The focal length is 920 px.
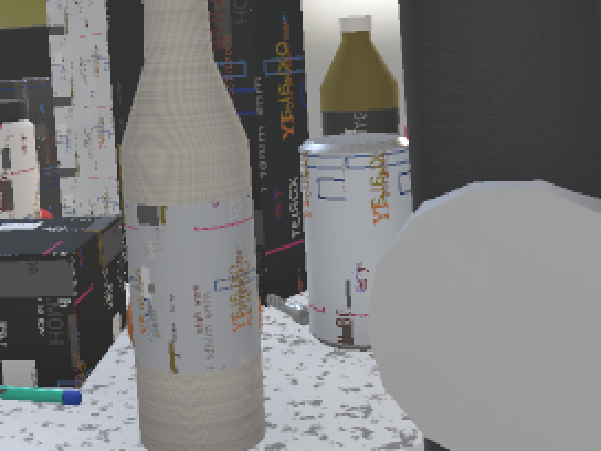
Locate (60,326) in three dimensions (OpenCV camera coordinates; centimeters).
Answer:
(-13.2, 5.6, 50.7)

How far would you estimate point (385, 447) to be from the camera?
1.420 feet

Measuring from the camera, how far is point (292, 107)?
26.04 inches

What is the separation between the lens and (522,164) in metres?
0.26

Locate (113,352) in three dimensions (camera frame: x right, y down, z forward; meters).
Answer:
(-0.115, 0.078, 0.570)

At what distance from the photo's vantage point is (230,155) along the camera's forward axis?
1.334 ft

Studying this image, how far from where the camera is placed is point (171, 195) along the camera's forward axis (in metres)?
0.40

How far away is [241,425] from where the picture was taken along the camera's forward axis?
0.43 meters

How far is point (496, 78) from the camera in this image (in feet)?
0.85

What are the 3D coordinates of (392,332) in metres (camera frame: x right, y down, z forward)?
(0.025, 0.029, 0.268)

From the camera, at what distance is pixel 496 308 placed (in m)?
0.26

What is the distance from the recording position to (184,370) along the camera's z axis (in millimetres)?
415
